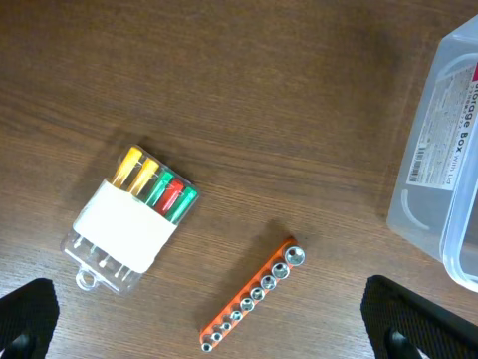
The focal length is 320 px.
How far should you strafe to line up with the orange socket rail?
[1] 6.4 centimeters to the right [2] 6.4 centimeters to the left
1
how far to strafe and how far to raise or lower to aim at the small white sticker located at <457, 93>
[1] 15.5 centimeters to the right; 3.3 centimeters up [2] 15.5 centimeters to the left; 3.3 centimeters up [3] 15.5 centimeters to the right; 3.3 centimeters down [4] 15.5 centimeters to the left; 3.3 centimeters down
1
Estimate the distance between the fingertips and the container located at <460, 204>.
[1] 24.9 centimeters [2] 15.6 centimeters
2
How far is the orange socket rail from where the picture was taken?
[1] 14.7 centimeters [2] 4.4 centimeters [3] 8.0 centimeters [4] 26.9 centimeters
4
